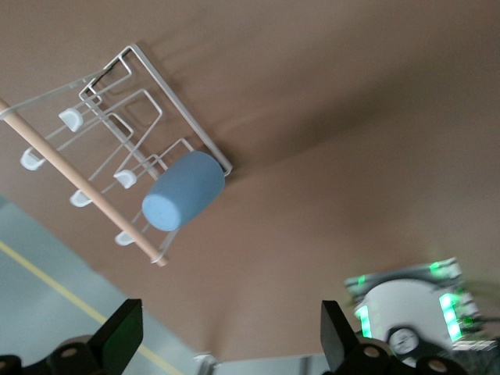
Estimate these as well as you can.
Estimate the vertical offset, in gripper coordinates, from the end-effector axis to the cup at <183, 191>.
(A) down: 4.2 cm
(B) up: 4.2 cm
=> B
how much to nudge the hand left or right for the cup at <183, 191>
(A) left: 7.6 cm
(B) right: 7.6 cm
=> A
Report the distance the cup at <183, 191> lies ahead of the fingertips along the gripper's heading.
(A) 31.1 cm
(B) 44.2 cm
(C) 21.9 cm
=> C
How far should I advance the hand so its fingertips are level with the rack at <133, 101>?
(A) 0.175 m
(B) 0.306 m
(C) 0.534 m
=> B
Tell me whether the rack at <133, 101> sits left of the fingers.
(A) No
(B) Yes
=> B
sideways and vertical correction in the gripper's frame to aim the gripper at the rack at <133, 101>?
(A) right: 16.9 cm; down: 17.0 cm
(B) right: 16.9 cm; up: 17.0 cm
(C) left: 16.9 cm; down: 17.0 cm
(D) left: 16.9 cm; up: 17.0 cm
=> D
